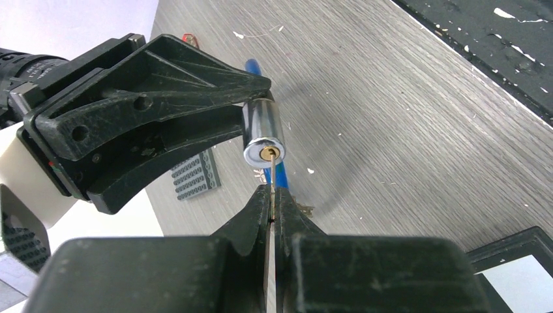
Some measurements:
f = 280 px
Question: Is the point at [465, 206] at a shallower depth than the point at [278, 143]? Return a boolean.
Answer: false

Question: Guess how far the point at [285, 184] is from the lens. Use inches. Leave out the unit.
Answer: 8.7

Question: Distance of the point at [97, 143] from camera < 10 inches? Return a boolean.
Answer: true

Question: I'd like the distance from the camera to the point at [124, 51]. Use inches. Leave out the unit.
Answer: 7.0

